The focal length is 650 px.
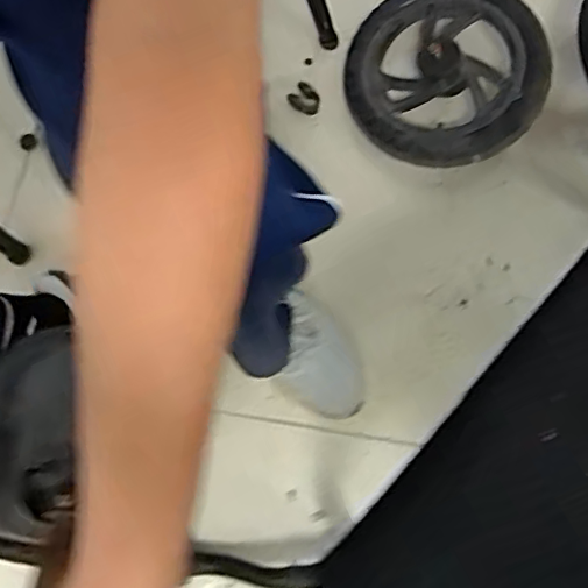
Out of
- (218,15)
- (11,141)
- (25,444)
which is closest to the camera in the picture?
(218,15)

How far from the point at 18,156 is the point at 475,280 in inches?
24.44

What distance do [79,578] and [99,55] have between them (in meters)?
0.21

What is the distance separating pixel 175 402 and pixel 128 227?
7.1cm

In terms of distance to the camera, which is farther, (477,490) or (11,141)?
(11,141)

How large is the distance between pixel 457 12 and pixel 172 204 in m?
0.70

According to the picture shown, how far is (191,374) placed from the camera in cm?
26.6

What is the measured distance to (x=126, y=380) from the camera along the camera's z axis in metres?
0.27

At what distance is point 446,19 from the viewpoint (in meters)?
0.82

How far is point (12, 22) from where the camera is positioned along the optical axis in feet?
1.13

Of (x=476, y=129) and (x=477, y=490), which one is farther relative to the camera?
(x=476, y=129)

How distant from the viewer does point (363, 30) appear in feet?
2.78

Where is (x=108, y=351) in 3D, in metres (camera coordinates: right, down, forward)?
(-0.075, 0.021, 0.276)

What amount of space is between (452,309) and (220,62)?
638 millimetres

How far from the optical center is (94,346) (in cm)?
28.0

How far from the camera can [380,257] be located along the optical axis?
2.797 feet

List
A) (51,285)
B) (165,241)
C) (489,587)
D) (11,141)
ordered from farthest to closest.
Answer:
1. (11,141)
2. (51,285)
3. (489,587)
4. (165,241)

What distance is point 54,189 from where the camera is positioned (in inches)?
34.66

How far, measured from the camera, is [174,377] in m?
0.27

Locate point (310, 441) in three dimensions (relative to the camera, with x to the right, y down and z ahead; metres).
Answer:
(0.020, 0.170, 0.820)

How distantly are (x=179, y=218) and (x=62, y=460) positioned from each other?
0.951 ft

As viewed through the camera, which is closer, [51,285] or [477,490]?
[477,490]

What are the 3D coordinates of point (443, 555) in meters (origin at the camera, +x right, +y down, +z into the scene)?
(0.076, 0.130, 0.356)
